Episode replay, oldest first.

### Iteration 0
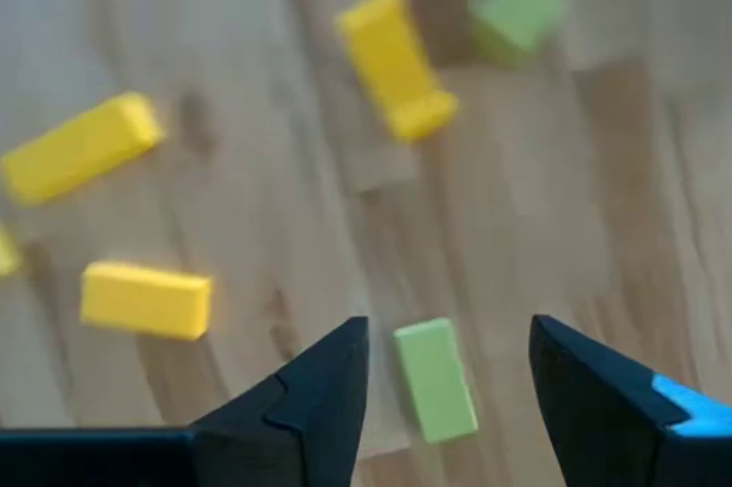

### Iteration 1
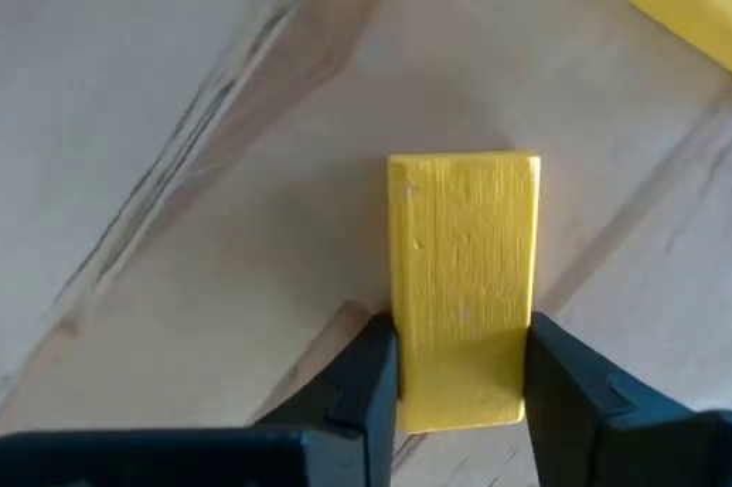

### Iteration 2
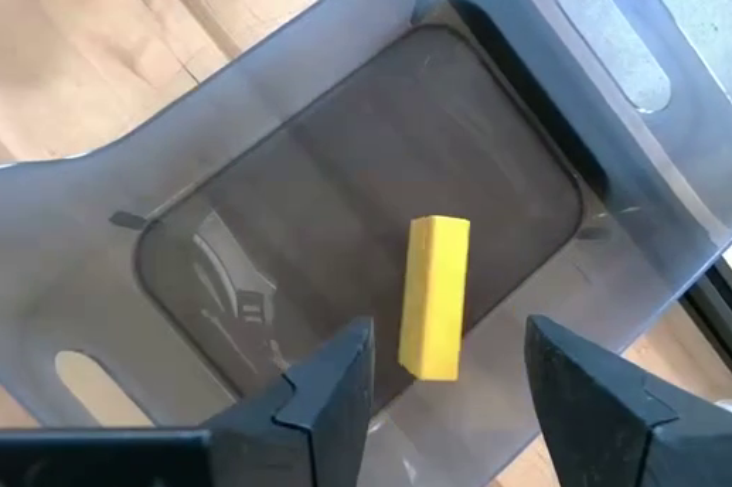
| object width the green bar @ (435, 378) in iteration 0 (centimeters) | 3.1 |
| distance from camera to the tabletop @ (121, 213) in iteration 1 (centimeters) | 9.4 |
